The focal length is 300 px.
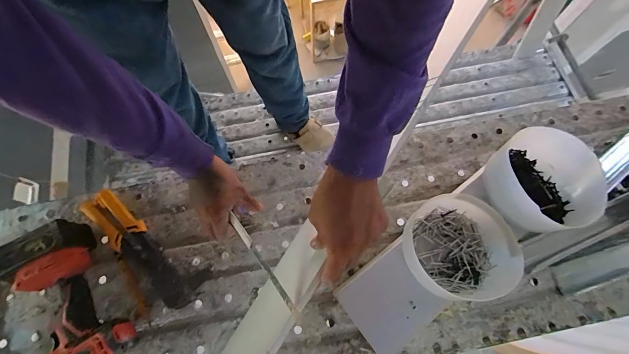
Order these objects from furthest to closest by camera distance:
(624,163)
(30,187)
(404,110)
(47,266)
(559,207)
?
(30,187)
(624,163)
(559,207)
(47,266)
(404,110)

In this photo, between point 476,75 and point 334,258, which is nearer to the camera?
point 334,258

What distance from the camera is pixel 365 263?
1.713 feet

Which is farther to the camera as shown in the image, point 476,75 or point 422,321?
point 476,75

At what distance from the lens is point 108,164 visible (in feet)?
3.374

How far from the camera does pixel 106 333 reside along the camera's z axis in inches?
17.50

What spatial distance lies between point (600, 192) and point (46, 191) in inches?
70.48

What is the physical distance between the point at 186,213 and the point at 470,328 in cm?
51.5

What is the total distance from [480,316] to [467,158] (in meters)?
0.279

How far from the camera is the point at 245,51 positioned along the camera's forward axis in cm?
67.2

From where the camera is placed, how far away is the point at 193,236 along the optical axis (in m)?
0.546

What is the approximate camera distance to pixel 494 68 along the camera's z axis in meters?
1.145

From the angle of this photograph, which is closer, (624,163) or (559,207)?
(559,207)

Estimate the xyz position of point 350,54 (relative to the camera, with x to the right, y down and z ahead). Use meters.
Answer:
(0.035, -0.119, 0.296)

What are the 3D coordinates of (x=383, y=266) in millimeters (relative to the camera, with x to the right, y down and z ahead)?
(115, 149, 506)

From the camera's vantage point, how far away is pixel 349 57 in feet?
0.977

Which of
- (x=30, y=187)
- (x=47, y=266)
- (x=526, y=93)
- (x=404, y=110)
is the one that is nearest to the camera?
(x=404, y=110)

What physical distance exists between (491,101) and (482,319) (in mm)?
870

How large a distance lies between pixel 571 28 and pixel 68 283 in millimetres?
2165

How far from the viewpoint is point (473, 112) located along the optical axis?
1.098 m

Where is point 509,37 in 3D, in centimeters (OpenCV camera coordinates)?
(84.5, -60.5, 132.3)

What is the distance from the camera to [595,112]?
0.593 metres

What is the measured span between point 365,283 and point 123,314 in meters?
0.400
